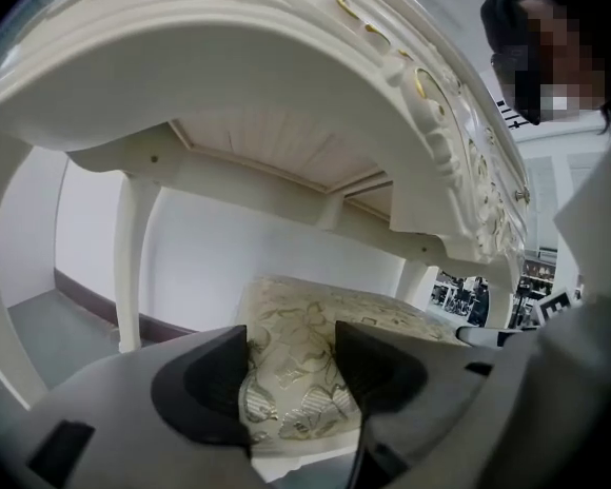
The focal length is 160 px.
**Question:** How much larger is the depth of the spot at pixel (372, 280) than that of the spot at pixel (278, 252)? In cm, please. Digits only.
**Answer:** 12.4

**Question:** Along the viewing direction, how far away is the spot at pixel (394, 247)? In cm, please. Digits only.
**Answer:** 52.9

**Question:** How far away does the spot at pixel (385, 225) sit from the point where this was shot? In cm, please. Digits only.
**Answer:** 50.0

**Question:** If you stretched a string from the spot at pixel (278, 252) straight to the spot at pixel (385, 225), how long would it be? In cm, please. Digits only.
**Answer:** 35.6

**Question:** What is the distance between the spot at pixel (372, 280) and the spot at pixel (205, 240), measured point to point? In cm, please. Digits only.
**Answer:** 57.6

**Question:** What's the depth to the spot at pixel (267, 259)? In cm, please. Digits only.
**Answer:** 44.1

